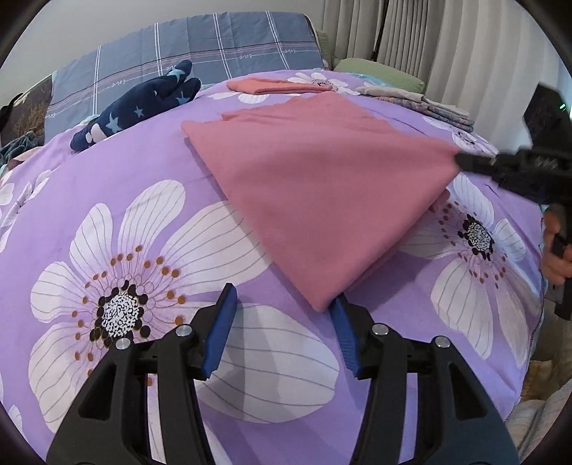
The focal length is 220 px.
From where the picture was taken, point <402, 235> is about 12.0 cm away.
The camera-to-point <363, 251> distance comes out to 11.6 cm.
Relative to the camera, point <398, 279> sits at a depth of 13.5 cm.
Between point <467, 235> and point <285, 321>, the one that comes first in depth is point <285, 321>.
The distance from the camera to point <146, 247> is 14.0 cm.
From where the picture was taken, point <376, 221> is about 12.5 cm away.
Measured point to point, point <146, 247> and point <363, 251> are 14.7 cm apart.
